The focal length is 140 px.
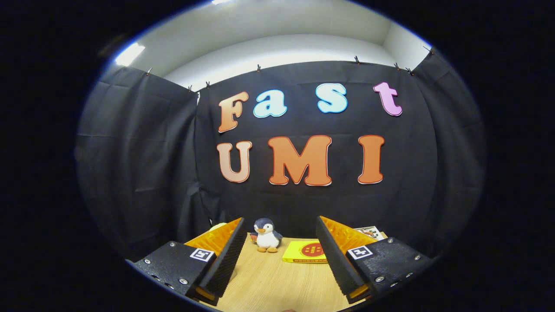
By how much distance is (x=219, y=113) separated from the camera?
3.432 feet

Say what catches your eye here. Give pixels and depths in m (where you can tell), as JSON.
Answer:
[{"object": "flat yellow box", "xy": [303, 252], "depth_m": 0.521}, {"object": "small plush penguin", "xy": [266, 235], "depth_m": 0.612}, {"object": "light wooden tabletop", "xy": [277, 281]}, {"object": "white ceiling", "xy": [277, 20]}]

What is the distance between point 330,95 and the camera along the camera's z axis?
0.770 m

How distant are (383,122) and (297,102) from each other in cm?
56.7

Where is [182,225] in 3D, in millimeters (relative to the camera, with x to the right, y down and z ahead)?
(-795, 583, 825)

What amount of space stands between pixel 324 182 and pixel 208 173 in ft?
2.917

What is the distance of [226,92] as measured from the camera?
3.419ft

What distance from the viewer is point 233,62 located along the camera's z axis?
1.102 meters

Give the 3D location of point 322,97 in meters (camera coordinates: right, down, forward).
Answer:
(0.253, -0.461, 0.786)

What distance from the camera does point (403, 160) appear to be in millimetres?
617

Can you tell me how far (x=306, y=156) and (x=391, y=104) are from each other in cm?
71.0

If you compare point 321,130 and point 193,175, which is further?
point 193,175

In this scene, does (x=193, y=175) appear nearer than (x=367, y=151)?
No

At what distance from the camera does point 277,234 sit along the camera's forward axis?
62.1 centimetres

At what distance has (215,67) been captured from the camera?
1176 millimetres

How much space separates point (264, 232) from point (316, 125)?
28.50 inches

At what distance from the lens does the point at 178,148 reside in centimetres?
94.8

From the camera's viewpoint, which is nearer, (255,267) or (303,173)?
(255,267)
